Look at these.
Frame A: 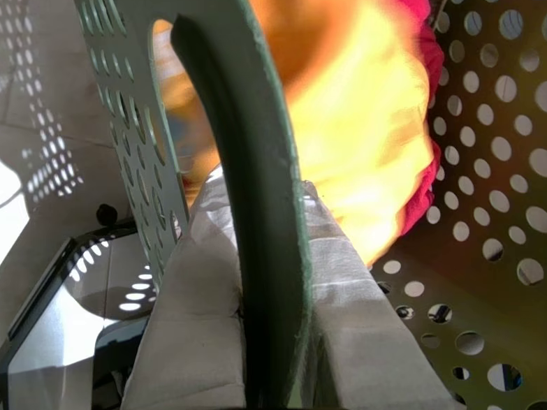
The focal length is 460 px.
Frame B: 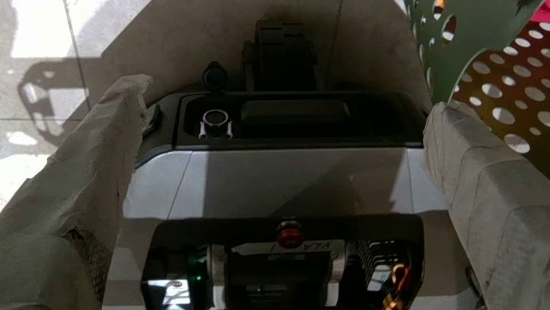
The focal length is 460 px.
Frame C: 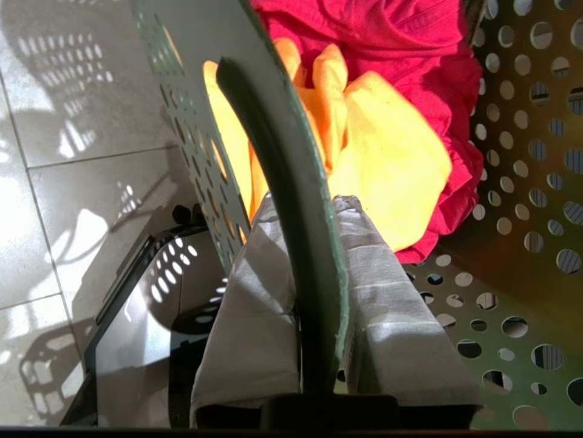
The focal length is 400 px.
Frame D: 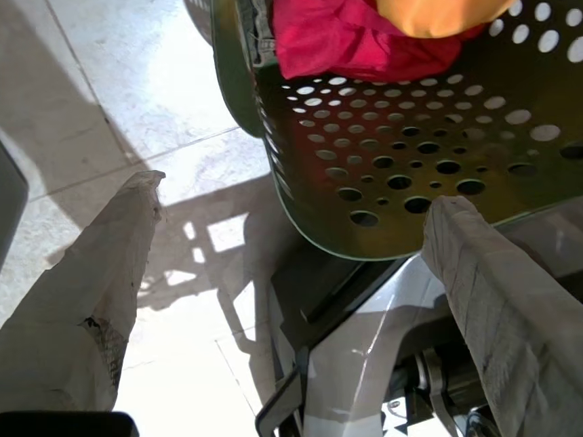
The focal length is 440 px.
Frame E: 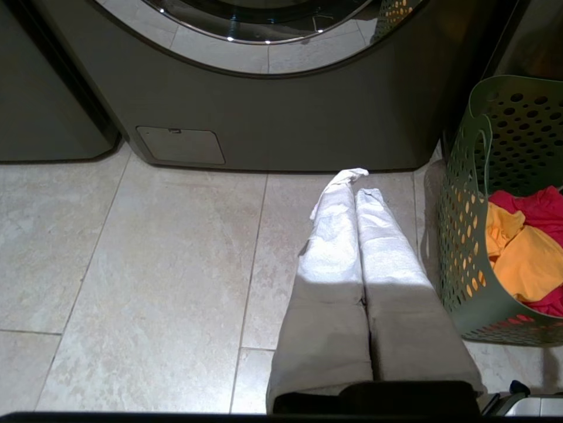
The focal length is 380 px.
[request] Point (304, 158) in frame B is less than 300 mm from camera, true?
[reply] No
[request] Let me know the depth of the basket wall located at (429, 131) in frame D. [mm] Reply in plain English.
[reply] 377 mm or so.
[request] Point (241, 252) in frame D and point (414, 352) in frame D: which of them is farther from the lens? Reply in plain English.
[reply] The more distant is point (241, 252) in frame D.
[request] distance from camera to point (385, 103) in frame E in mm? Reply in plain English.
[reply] Roughly 655 mm.
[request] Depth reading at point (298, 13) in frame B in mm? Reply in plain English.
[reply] 582 mm or so.
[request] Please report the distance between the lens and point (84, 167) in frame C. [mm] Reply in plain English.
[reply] 636 mm.
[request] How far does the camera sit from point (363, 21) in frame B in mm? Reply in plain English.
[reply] 603 mm or so.
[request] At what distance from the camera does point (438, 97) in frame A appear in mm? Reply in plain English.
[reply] Estimated at 267 mm.
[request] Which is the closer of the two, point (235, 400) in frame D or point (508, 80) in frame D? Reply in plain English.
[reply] Point (508, 80) in frame D is in front.
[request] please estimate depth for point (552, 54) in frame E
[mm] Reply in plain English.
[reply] Close to 523 mm.
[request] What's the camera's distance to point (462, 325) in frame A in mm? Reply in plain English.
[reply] I'd say 258 mm.
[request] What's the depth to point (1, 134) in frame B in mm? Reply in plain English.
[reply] The depth is 673 mm.
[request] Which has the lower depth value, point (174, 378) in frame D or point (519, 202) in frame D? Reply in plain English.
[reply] Point (519, 202) in frame D is closer to the camera.
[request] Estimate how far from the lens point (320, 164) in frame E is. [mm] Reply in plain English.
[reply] Depth: 824 mm.
